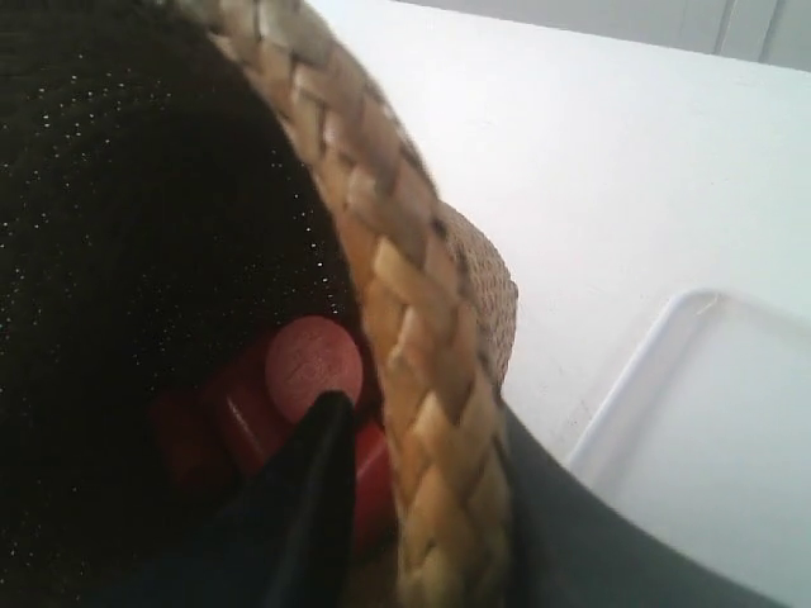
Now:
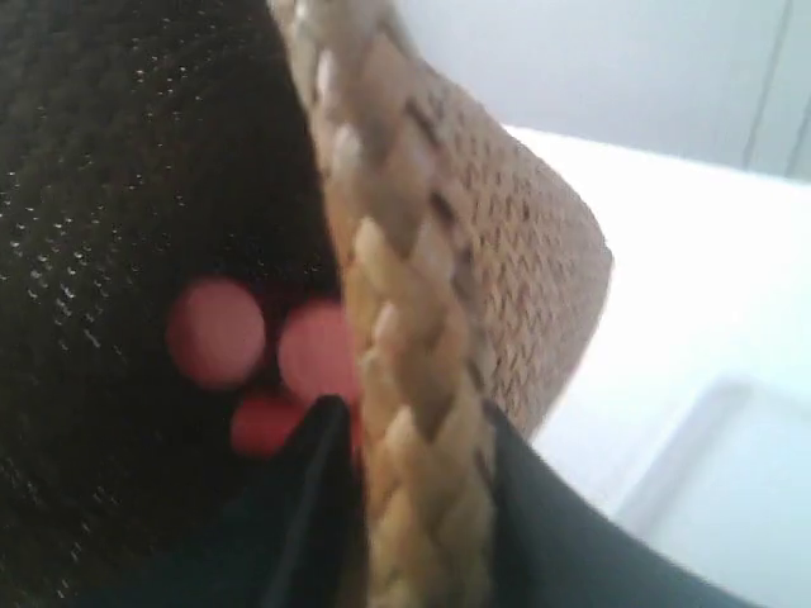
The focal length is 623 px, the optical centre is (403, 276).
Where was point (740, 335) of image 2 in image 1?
[681, 293]
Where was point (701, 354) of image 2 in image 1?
[641, 314]
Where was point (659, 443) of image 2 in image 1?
[598, 407]
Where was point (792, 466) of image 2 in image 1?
[734, 427]
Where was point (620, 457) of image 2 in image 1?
[557, 423]
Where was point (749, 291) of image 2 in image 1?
[691, 249]
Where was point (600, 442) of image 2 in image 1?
[536, 408]
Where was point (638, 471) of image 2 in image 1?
[575, 437]
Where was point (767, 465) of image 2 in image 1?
[708, 426]
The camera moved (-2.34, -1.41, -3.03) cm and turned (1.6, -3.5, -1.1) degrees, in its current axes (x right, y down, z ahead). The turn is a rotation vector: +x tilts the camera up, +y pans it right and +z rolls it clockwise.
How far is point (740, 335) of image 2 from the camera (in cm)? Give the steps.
Match in image 1: (681, 293)
Lens distortion: small
With the camera's turn undone = (681, 293) rotated by (-1.6, 3.5, 1.1) degrees = (728, 317)
Disparity in y = 317 - 335 = -18 px
Pixels from centre = 317 - 276 = 41 px
Depth = (focal length * move down - pixels from centre * move ahead) / disparity = (623 * (-1.41) - 41 * (-3.03)) / (-18) = (-878.43 - (-124.23)) / (-18) = -754.2 / (-18) = 41.9 cm
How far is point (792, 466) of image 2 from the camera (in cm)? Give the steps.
Match in image 1: (734, 427)
Lens distortion: small
With the camera's turn undone = (734, 427) rotated by (-1.6, 3.5, 1.1) degrees = (784, 458)
Disparity in x = 784 - 792 = -8 px, too small to triangulate
Depth by eye: about 36.4 cm
